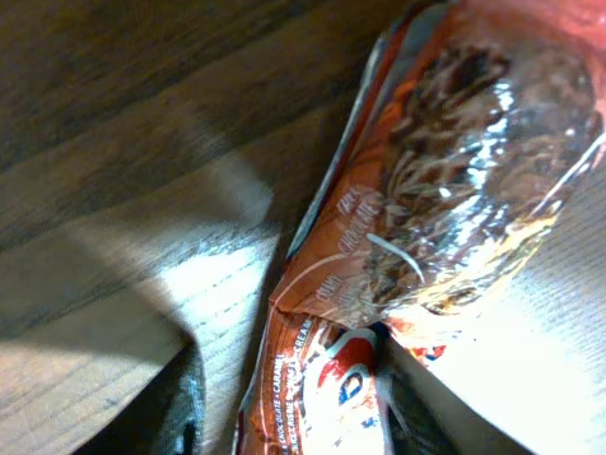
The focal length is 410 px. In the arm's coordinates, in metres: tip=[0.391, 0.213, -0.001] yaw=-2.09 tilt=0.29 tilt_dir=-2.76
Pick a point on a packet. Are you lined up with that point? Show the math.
Packet: pixel (503, 74)
Going straight down, the gripper lands at: (274, 375)
Offset right in the picture ≈ 0.031 m
Offset up in the picture ≈ 0.067 m
Picture right, in the arm's axes = (cos(yaw), sin(yaw)) = (cos(-2.09), sin(-2.09)) = (-0.496, -0.868)
Picture up, in the arm's axes = (-sin(yaw), cos(yaw)) = (0.868, -0.496)
Move = offset right * picture right + offset up * picture up = 0.031 * (-0.496, -0.868) + 0.067 * (0.868, -0.496) = (0.043, -0.060) m
Target = tip + move = (0.391, 0.213) + (0.043, -0.060) = (0.434, 0.153) m
Length of the move = sqrt(0.043^2 + (-0.060)^2) = 0.074 m
Lined up (within 0.02 m)? 0.074 >= 0.02, so no
